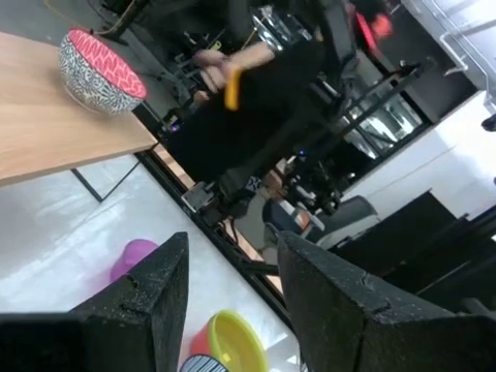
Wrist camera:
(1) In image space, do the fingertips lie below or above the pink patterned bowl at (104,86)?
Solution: below
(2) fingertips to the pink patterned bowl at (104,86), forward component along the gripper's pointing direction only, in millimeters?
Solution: 317 millimeters
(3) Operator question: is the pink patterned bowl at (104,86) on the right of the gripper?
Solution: no
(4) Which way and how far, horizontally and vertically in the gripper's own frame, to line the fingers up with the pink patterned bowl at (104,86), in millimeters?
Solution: 128 millimeters left, 36 millimeters up
